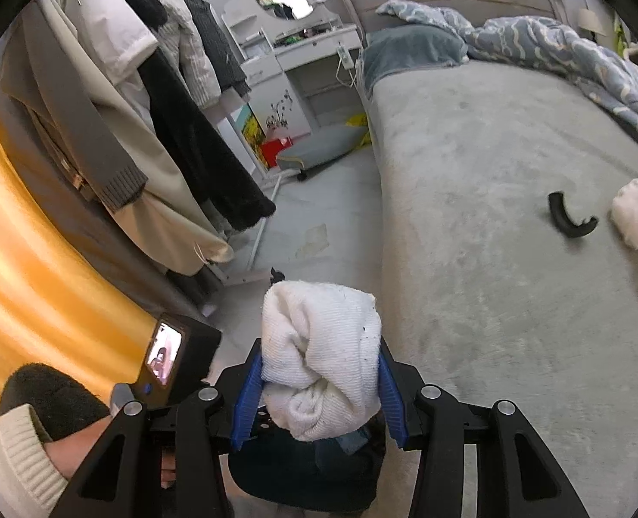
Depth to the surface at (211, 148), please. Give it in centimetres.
49.2 centimetres.
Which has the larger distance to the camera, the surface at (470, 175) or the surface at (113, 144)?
The surface at (113, 144).
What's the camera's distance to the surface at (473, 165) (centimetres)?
24.7 centimetres.
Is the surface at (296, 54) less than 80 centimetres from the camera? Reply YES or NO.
NO.
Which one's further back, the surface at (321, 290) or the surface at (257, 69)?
The surface at (257, 69).
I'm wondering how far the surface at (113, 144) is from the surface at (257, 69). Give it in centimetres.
131.5 centimetres.
